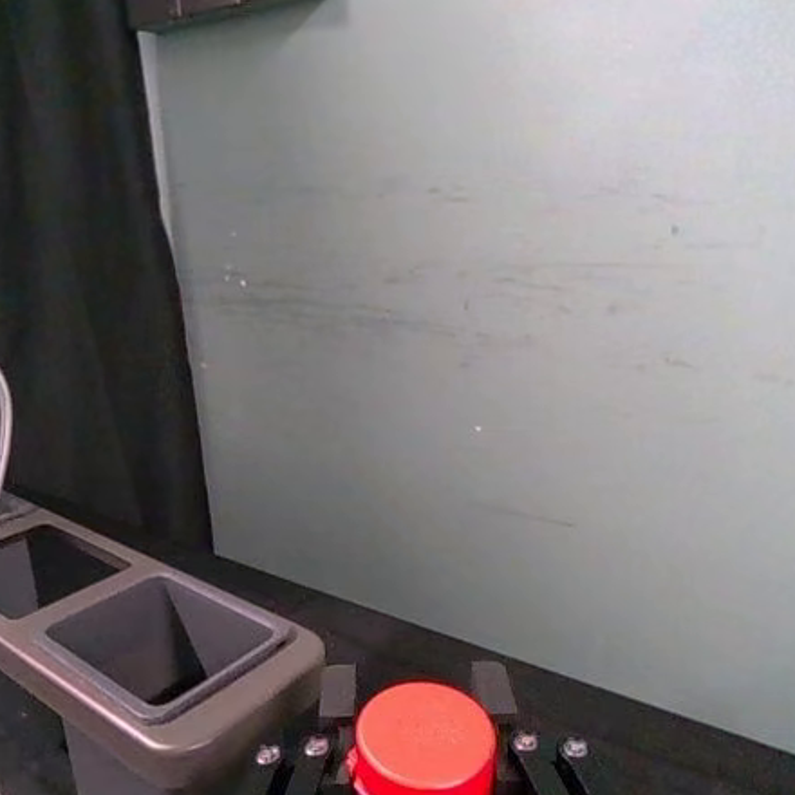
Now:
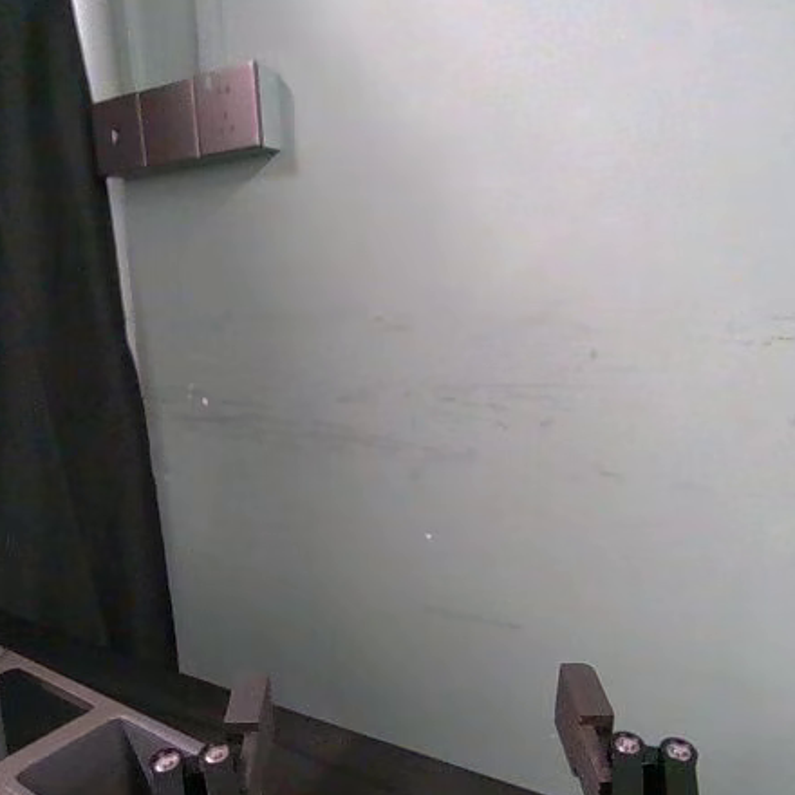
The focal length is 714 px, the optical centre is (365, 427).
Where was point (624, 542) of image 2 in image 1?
[691, 439]
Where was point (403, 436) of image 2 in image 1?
[455, 320]
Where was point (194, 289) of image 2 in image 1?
[232, 159]
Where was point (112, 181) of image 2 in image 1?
[144, 35]
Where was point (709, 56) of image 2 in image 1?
out of view
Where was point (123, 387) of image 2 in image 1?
[158, 266]
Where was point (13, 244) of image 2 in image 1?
[39, 104]
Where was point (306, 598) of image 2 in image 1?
[345, 491]
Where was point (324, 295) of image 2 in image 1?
[374, 163]
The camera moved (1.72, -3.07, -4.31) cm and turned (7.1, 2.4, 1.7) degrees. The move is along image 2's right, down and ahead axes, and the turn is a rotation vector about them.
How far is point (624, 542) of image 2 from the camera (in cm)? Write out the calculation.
Same point in image 1: (691, 439)
Lens distortion: small
Corrected for the turn = (691, 439) rotated by (-7.1, -2.4, -1.7) degrees = (660, 518)
Disparity in x = 660 - 624 = 36 px
Pixels from centre = 660 - 365 = 295 px
Depth = (focal length * move right - pixels from centre * move ahead) / disparity = (714 * 1.72 - 295 * (-4.31)) / 36 = (1228.08 - (-1271.45)) / 36 = 2499.53 / 36 = 69.4 cm
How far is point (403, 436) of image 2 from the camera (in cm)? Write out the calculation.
Same point in image 1: (455, 320)
Lens distortion: small
Corrected for the turn = (455, 320) rotated by (-7.1, -2.4, -1.7) degrees = (422, 407)
Disparity in y = 407 - 436 = -29 px
Pixels from centre = 407 - 427 = -20 px
Depth = (focal length * move down - pixels from centre * move ahead) / disparity = (714 * (-3.07) - (-20) * (-4.31)) / (-29) = (-2191.98 - 86.2) / (-29) = -2278.18 / (-29) = 78.6 cm
